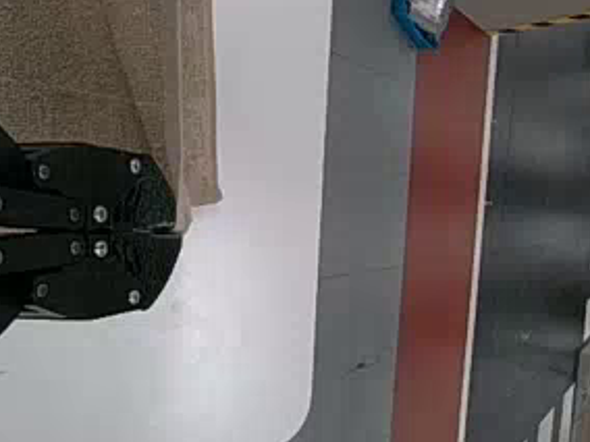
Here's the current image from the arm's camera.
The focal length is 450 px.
**Question:** which is deeper point <391, 164> or point <129, 119>
**Answer:** Point <391, 164> is the more distant one.

**Question:** which is deeper point <460, 113> or point <397, 258>
**Answer:** Point <460, 113> is the more distant one.

**Question:** which is deeper point <447, 156> or point <345, 393>
**Answer:** Point <447, 156> is the more distant one.

**Question:** Judging from the image, how far is point <129, 119> from point <345, 393>?
**Answer:** Somewhere around 1.8 metres.

**Question:** Judging from the image, how far is point <447, 156> from point <354, 337>?
**Answer:** About 1.1 metres, straight-line.

